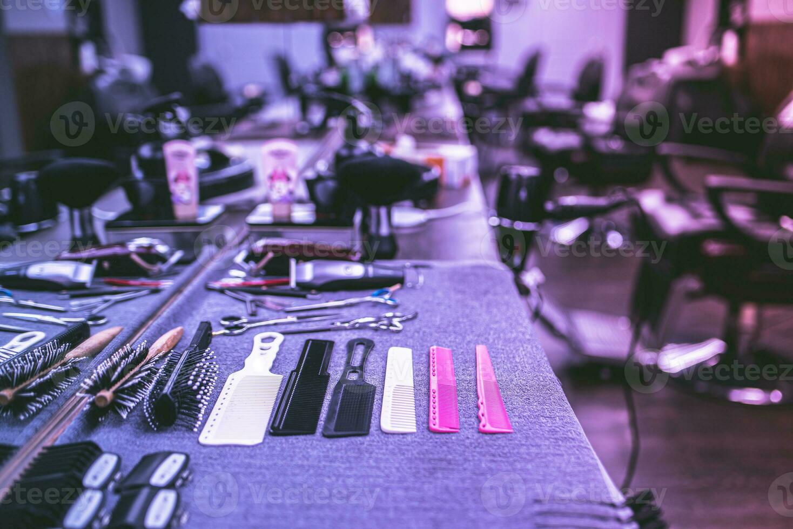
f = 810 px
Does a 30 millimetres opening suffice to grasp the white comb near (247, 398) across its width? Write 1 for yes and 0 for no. 0
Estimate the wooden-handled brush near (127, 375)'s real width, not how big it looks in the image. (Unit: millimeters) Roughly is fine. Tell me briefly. About 48 millimetres.
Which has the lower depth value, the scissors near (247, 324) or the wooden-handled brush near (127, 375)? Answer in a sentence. That's the wooden-handled brush.
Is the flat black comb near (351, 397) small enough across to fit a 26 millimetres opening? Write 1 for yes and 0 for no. 0
